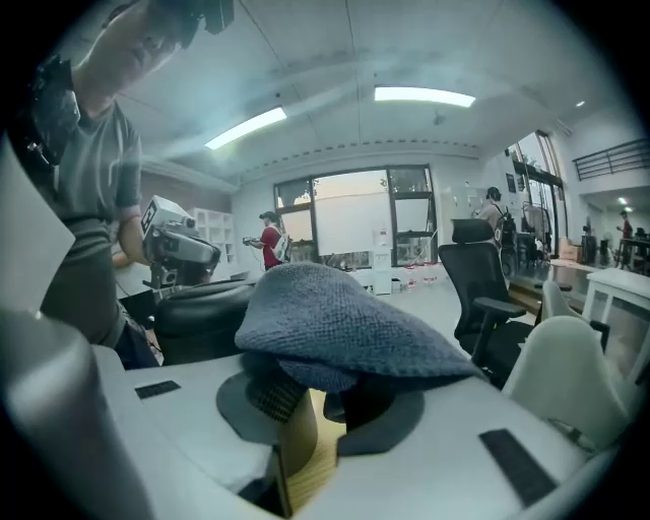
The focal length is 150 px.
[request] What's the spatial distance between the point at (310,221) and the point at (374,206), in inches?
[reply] 57.0 inches
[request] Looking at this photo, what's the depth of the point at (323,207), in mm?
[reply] 3291 millimeters
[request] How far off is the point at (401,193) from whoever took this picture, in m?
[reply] 2.920 meters
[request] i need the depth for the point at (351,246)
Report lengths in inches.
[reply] 130.8 inches
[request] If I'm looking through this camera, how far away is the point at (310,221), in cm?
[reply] 340.2 centimeters
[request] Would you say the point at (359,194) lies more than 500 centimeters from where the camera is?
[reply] no
